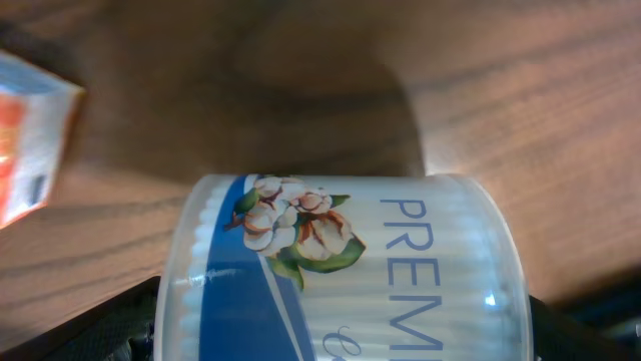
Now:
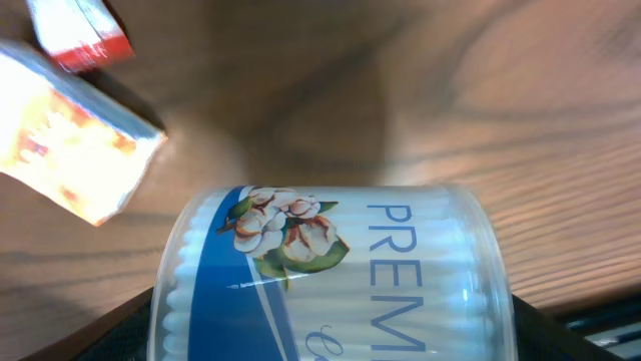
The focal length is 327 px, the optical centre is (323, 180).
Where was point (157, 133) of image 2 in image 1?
[65, 87]
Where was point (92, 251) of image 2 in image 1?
[27, 262]
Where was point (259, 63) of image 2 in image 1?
out of view
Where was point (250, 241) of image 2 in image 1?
moved
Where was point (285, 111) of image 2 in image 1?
[251, 32]
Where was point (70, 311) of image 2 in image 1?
[21, 338]
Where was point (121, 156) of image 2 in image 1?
out of view
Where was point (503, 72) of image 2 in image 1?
out of view
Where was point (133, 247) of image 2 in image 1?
[80, 251]
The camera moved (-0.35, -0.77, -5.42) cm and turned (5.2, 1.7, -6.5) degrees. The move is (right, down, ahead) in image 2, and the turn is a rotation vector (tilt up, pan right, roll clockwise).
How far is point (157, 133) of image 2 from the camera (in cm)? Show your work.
Match in image 1: (65, 87)
Lens distortion: small
Corrected for the turn = (65, 87) rotated by (-5.2, -1.7, 6.5) degrees = (66, 88)
Shift in x = 66 - 157 = -91 px
Pixels from centre = 66 - 323 = -257 px
Depth = (focal length * move right - pixels from centre * move ahead) / shift = (327 * (-0.35) - (-257) * (-5.42)) / (-91) = (-114.45 - 1392.94) / (-91) = -1507.39 / (-91) = 16.6 cm
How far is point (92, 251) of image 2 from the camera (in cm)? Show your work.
Match in image 1: (27, 262)
Lens distortion: small
Corrected for the turn = (27, 262) rotated by (-5.2, -1.7, 6.5) degrees = (-8, 260)
Shift in x = -8 - 92 = -100 px
Pixels from centre = -8 - 323 = -331 px
Depth = (focal length * move right - pixels from centre * move ahead) / shift = (327 * (-0.35) - (-331) * (-5.42)) / (-100) = (-114.45 - 1794.02) / (-100) = -1908.47 / (-100) = 19.1 cm
